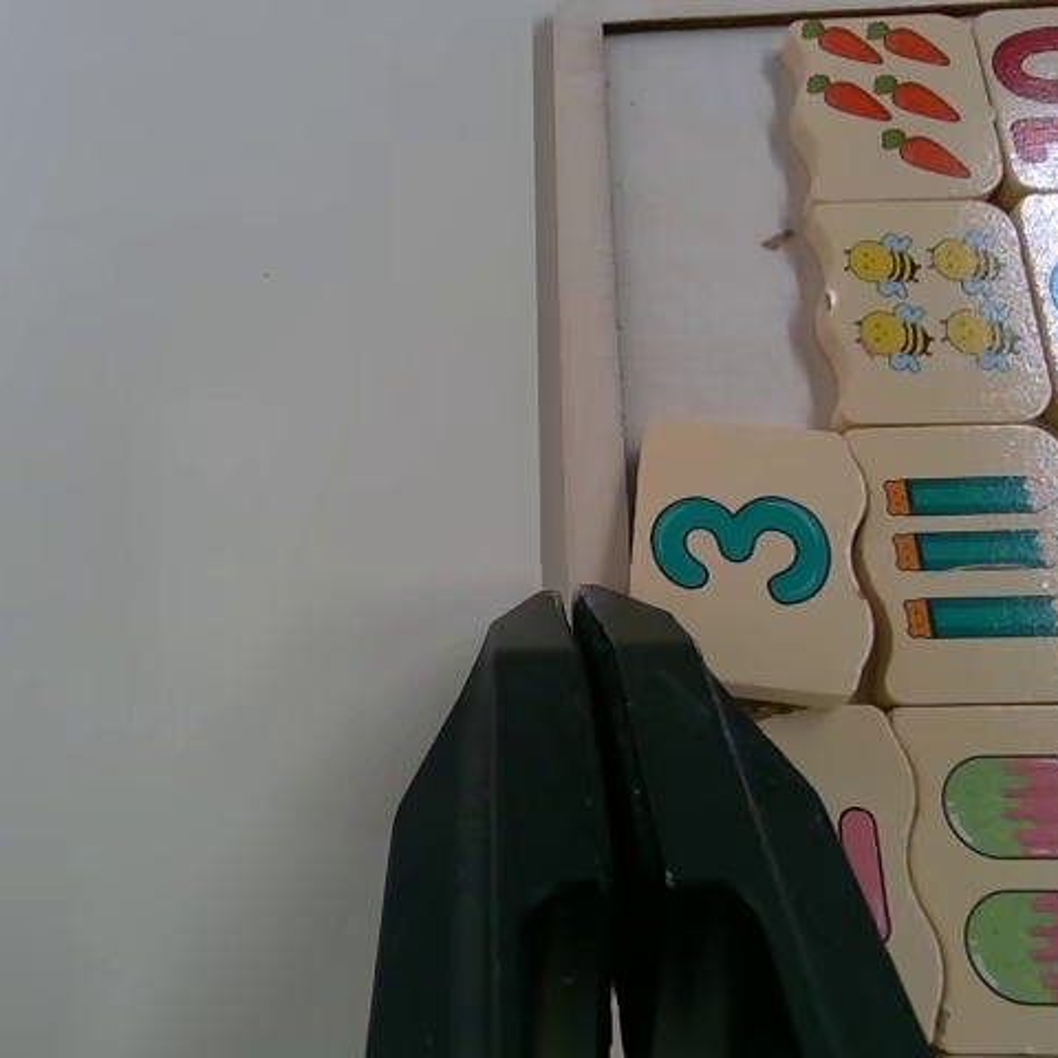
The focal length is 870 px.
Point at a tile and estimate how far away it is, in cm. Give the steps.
Pixel: (977, 563)
Edge pixels: (970, 428), (997, 702)
Size in pixels = sqrt((997 - 970)^2 + (702 - 428)^2) = 275 px
Physical size: about 3.5 cm
Depth = focal length * physical size / size in pixels = 870 * 3.5 / 275 = 11.1 cm
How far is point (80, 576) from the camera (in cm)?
11.6
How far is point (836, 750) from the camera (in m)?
0.099
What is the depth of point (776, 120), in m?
0.134
